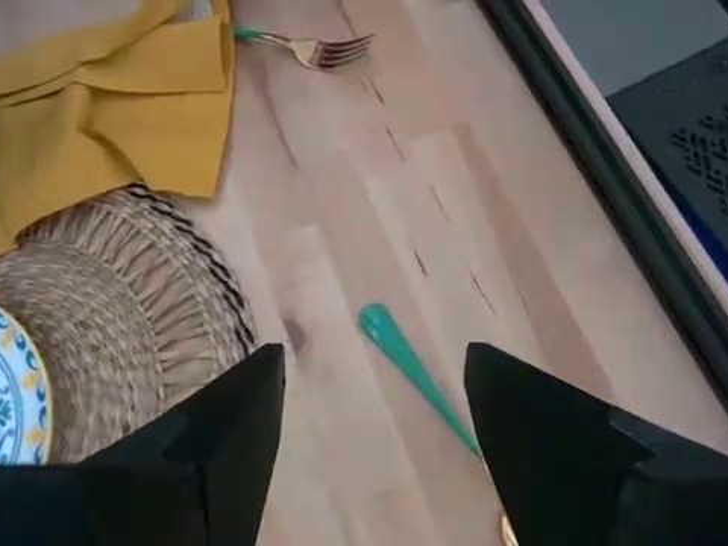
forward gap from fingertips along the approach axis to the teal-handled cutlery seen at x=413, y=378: 17.2 cm
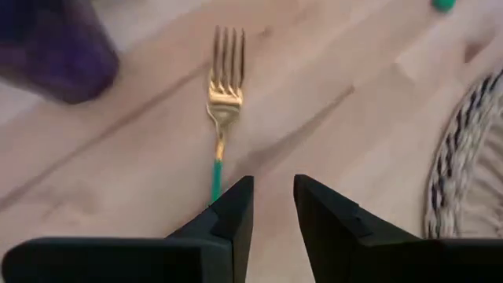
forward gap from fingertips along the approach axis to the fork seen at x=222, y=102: 9.1 cm
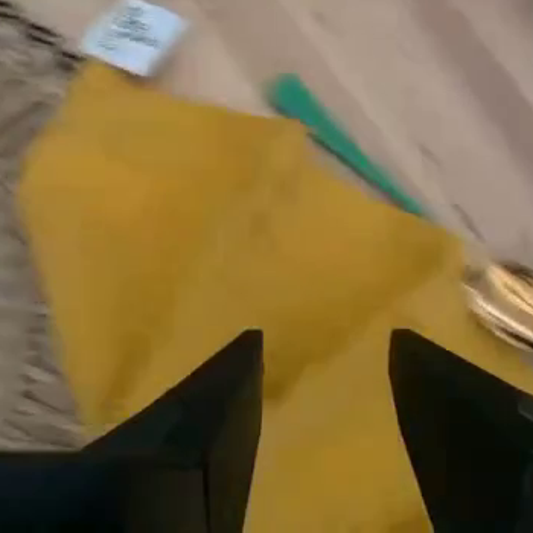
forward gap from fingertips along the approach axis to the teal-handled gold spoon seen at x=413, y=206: 15.8 cm
